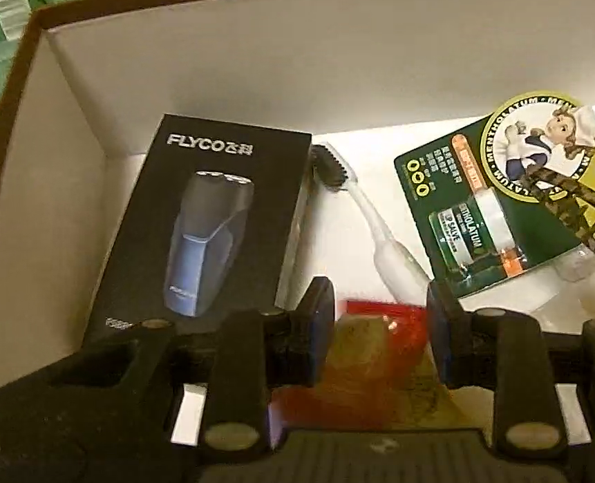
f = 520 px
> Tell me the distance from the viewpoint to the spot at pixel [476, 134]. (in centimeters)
The camera is 26.4 centimeters from the spot at pixel [476, 134].
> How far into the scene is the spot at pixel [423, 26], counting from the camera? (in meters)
The spot at pixel [423, 26] sits about 0.225 meters away.
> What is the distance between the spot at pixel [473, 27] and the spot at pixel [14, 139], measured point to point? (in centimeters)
My estimate is 21.5 centimeters.
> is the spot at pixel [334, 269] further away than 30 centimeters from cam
nope
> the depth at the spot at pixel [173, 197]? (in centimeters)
Roughly 23.1 centimeters.
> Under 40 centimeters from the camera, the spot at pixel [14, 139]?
yep
